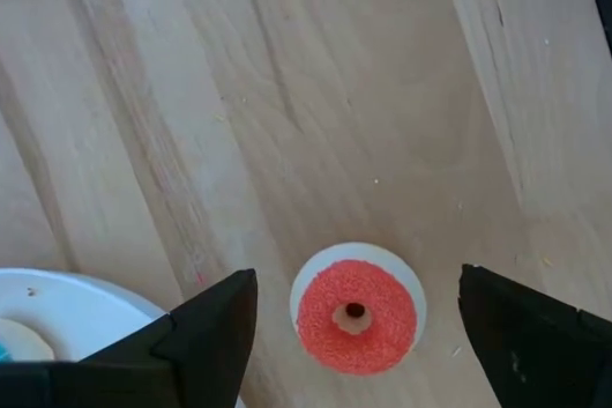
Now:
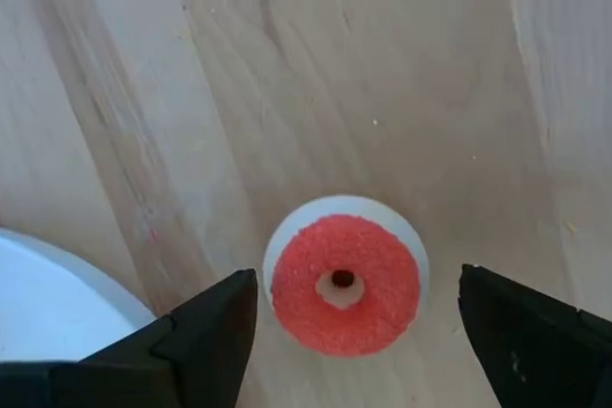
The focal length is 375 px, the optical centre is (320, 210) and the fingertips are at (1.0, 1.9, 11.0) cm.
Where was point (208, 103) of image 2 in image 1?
[242, 170]
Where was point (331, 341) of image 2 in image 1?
[347, 362]
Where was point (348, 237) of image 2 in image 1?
[356, 277]
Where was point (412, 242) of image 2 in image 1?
[409, 280]
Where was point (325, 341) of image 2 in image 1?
[341, 362]
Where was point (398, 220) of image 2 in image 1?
[397, 262]
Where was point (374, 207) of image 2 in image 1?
[377, 252]
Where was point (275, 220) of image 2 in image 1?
[297, 264]
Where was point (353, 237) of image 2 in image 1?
[360, 277]
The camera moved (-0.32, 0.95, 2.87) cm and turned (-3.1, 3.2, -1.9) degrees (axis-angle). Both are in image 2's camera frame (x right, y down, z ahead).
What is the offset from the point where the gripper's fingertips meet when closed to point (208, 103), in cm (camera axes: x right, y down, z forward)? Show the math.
In image 1: (242, 170)
Lens distortion: small
Corrected for the turn = (242, 170) rotated by (3.1, -3.2, 1.9) degrees = (221, 146)
Parallax in y = 146 − 103 = 43 px
Pixels from centre = 146 − 210 = -64 px
Depth = (focal length × move down − pixels from centre × move ahead) ÷ parallax = (375 × 0.95 − (-64) × 2.87) ÷ 43 = (356.25 − (-183.68)) ÷ 43 = 539.93 ÷ 43 = 12.6 cm
Right of the camera = (x − centre x) × depth ÷ focal length = (208 − 320) × 12.6 ÷ 375 = -3.8 cm
Down from the camera = (y − centre y) × depth ÷ focal length = (103 − 210) × 12.6 ÷ 375 = -3.6 cm
Offset = (right, down, depth) − fingertips = (-3.8, -3.6, 12.6) − (1.0, 1.9, 11.0) = (-4.8, -5.5, 1.6) cm
Is that point where the fingertips would close? no
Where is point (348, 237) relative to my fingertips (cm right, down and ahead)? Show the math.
In image 1: (356, 277)
Lens distortion: small
Corrected for the turn = (356, 277) rotated by (3.1, -3.2, 1.9) degrees = (333, 257)
Parallax in y = 257 − 237 = 20 px
Pixels from centre = 257 − 210 = 47 px
Depth = (focal length × move down − pixels from centre × move ahead) ÷ parallax = (375 × 0.95 − 47 × 2.87) ÷ 20 = (356.25 − 134.89) ÷ 20 = 221.36 ÷ 20 = 11.1 cm
Right of the camera = (x − centre x) × depth ÷ focal length = (348 − 320) × 11.1 ÷ 375 = 0.8 cm
Down from the camera = (y − centre y) × depth ÷ focal length = (237 − 210) × 11.1 ÷ 375 = 0.8 cm
Offset = (right, down, depth) − fingertips = (0.8, 0.8, 11.1) − (1.0, 1.9, 11.0) = (-0.2, -1.1, 0.1) cm
Is that point where the fingertips would close? maybe
